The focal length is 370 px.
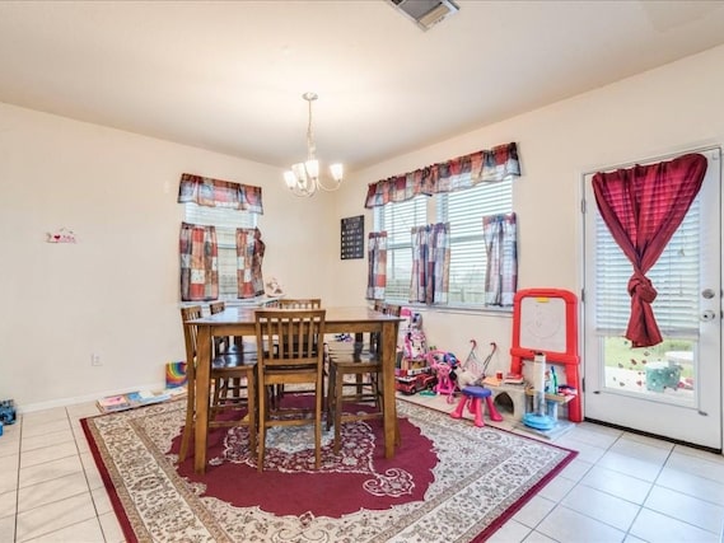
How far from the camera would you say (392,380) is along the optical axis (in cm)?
244

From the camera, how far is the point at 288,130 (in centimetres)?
375

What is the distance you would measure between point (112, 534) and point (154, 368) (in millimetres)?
2503

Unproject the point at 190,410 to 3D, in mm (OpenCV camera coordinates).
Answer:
(-1072, 864, 2320)

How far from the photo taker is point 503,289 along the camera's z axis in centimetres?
350

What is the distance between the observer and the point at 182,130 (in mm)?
3733

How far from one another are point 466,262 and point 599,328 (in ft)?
4.44

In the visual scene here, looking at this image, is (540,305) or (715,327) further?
(540,305)

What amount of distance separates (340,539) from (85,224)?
3581 millimetres

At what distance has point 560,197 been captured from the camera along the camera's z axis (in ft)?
10.6

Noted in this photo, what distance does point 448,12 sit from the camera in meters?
2.09

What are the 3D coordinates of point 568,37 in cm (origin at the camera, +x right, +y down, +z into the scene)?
(128, -145, 233)

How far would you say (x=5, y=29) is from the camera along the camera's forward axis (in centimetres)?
223

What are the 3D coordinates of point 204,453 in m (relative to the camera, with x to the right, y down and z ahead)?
(-0.92, 1.06, 2.16)

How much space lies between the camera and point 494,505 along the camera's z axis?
1.88 meters

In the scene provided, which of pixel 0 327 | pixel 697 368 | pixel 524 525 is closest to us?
pixel 524 525

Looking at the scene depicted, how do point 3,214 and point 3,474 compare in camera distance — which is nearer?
point 3,474

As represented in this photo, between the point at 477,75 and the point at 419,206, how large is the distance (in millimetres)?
1781

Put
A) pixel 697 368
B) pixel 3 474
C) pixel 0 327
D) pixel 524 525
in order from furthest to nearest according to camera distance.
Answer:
pixel 0 327 > pixel 697 368 > pixel 3 474 > pixel 524 525

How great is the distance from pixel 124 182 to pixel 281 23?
256cm

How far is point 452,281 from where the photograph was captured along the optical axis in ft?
13.3

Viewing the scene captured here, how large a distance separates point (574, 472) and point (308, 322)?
1.81m
